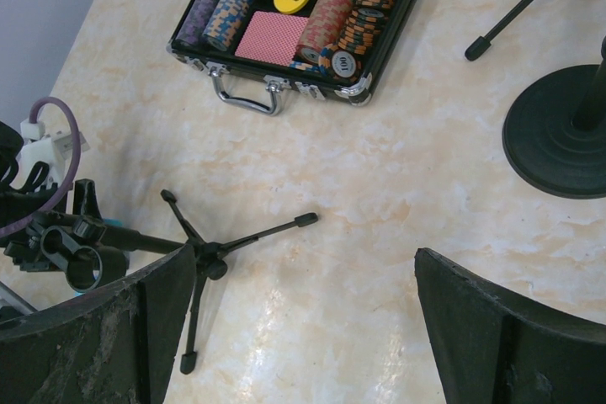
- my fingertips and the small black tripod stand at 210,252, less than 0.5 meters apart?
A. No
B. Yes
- B
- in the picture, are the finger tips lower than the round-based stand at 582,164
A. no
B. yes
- B
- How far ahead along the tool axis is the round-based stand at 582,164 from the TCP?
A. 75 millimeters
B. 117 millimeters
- B
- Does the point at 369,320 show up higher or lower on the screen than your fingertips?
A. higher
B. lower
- B
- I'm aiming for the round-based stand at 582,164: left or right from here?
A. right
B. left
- A
